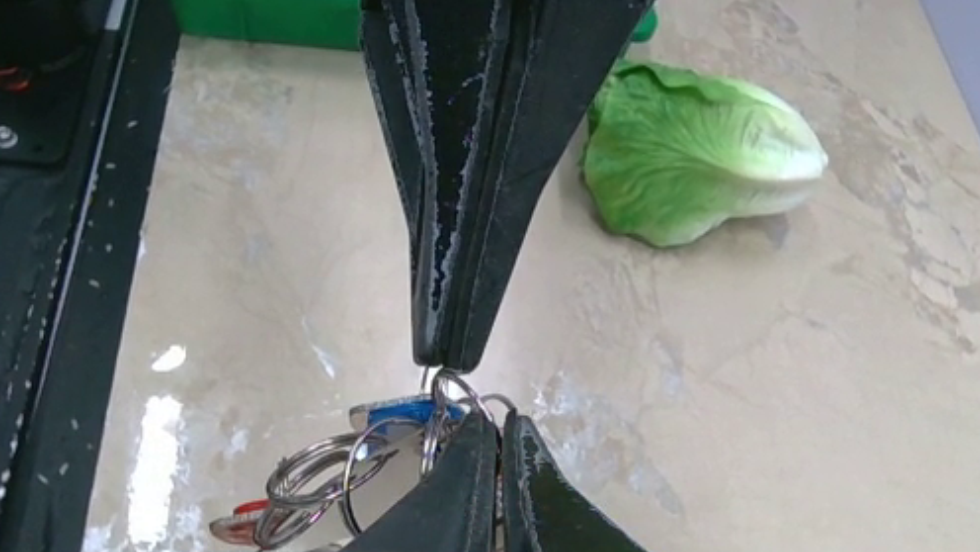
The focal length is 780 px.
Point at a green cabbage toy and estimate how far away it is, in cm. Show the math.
Location: (692, 151)
Edge pixels: (590, 142), (813, 185)
Size in pixels = sqrt((813 - 590)**2 + (185 - 142)**2) = 227 px
Actual size ~ 16.4 cm
Depth = focal length * actual size / size in pixels = 780 * 16.4 / 227 = 56.4 cm
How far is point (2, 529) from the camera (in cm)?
39.8
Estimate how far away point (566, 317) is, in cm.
53.0
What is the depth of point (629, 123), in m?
0.522
